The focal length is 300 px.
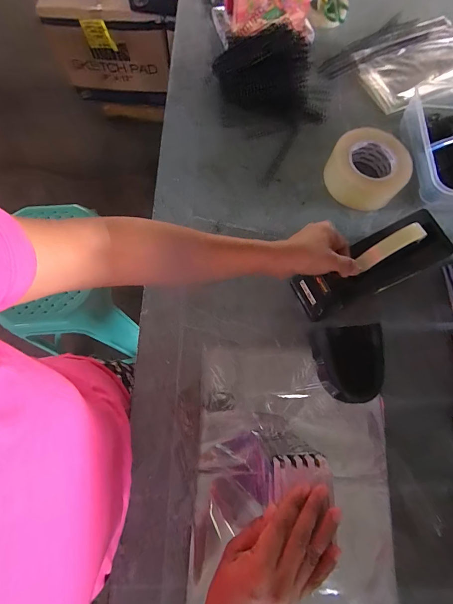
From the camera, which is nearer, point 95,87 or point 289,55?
point 289,55

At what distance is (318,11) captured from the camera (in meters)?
0.67

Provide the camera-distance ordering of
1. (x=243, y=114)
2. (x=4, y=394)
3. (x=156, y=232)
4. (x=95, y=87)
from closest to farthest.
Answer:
(x=4, y=394) → (x=156, y=232) → (x=243, y=114) → (x=95, y=87)

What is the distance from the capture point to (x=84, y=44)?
1262 millimetres

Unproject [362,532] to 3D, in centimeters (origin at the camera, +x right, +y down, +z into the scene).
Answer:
(17.9, 30.4, 39.3)

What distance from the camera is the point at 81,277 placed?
29.1cm

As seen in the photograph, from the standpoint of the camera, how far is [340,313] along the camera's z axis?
45.7cm

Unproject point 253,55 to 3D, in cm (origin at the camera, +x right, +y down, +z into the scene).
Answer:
(5.0, -45.9, 55.7)

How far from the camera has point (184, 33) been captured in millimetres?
654

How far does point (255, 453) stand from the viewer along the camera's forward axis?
41.1cm

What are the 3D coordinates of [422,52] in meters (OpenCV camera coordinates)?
(0.448, -0.571, 0.684)

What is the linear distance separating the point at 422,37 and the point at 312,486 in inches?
37.59

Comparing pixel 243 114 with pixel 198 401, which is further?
pixel 243 114

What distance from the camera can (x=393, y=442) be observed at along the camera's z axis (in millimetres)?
426

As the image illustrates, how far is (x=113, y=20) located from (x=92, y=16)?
0.249ft

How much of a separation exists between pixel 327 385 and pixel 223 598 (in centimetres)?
25.9

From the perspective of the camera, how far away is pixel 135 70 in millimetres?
1340

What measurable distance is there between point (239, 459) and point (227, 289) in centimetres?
24.4

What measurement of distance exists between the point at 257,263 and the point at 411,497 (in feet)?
1.26

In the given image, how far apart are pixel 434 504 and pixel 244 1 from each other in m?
0.89

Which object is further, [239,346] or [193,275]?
[239,346]

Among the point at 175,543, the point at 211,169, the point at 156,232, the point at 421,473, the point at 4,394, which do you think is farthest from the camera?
the point at 211,169

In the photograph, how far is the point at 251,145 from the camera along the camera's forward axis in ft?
1.76
